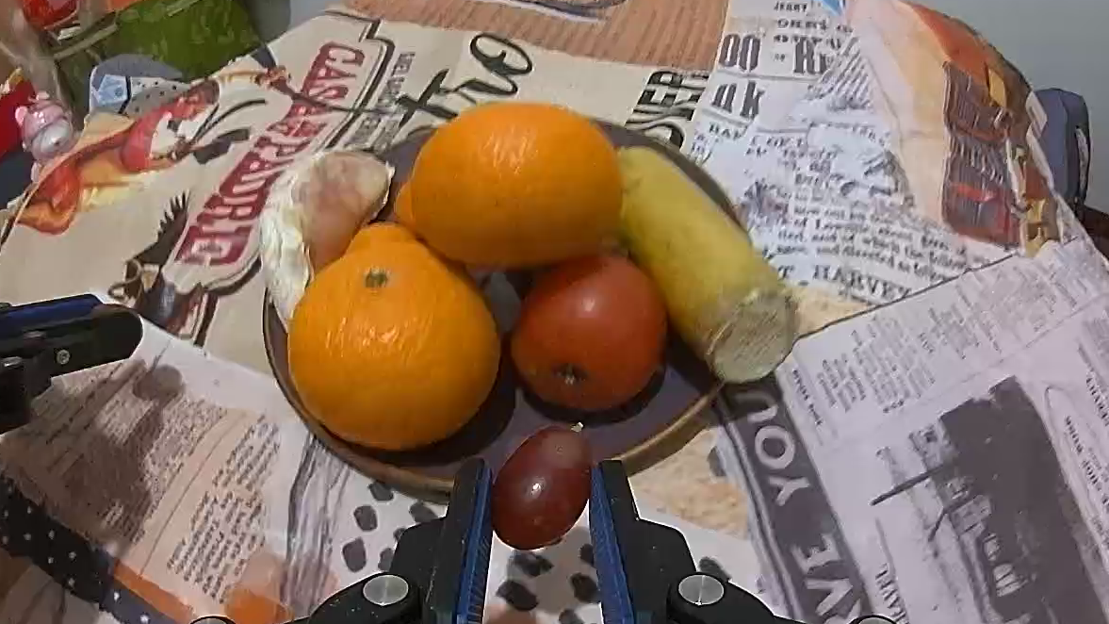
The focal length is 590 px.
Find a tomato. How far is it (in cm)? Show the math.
Pixel: (588, 332)
Opposite edges: (510, 349), (668, 322)
Apparent span = sqrt((668 - 510)^2 + (349 - 322)^2) = 160 px
Actual span ≈ 4.9 cm
Depth = focal length * actual span / apparent span = 590 * 4.9 / 160 = 18.1 cm
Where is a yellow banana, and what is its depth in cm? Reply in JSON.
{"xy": [707, 288], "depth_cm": 16.5}
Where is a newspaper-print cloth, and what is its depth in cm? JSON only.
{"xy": [975, 317], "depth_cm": 20.5}
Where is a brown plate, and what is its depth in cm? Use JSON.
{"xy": [676, 416], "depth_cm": 17.7}
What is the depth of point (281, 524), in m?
0.175
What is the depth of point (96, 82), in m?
0.506
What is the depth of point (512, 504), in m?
0.116
